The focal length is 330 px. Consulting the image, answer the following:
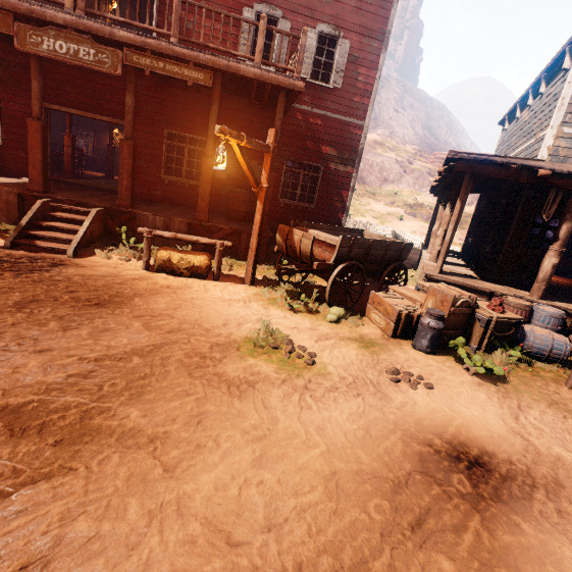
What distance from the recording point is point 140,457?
2.70 metres

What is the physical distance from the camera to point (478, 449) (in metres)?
3.51

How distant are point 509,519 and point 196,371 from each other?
341 cm

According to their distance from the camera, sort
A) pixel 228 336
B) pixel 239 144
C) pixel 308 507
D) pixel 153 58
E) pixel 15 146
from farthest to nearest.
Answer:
1. pixel 15 146
2. pixel 153 58
3. pixel 239 144
4. pixel 228 336
5. pixel 308 507

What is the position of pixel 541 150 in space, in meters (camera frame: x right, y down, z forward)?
(6.63, -3.51, 8.18)

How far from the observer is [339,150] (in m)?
11.7

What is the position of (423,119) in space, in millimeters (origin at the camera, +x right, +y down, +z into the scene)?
(30086, -36184, 70101)

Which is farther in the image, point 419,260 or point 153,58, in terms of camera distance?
point 419,260

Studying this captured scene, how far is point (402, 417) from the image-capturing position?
383 centimetres

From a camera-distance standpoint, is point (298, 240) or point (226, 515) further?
point (298, 240)

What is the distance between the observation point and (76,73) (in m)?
10.1

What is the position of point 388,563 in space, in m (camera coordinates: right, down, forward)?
(0.71, 1.91, 2.20)

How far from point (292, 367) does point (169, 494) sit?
89.0 inches

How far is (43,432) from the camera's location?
2790 mm

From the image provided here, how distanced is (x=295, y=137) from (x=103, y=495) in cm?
1135

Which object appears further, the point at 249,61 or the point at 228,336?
the point at 249,61

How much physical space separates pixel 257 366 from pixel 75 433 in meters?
2.06

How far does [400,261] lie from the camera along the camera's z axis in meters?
8.17

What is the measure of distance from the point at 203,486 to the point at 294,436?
1.00m

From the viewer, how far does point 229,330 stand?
5238 mm

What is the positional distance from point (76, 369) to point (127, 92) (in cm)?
730

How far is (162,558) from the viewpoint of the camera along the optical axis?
6.68 feet

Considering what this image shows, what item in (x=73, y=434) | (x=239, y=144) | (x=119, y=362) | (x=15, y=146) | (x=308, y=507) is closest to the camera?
(x=308, y=507)
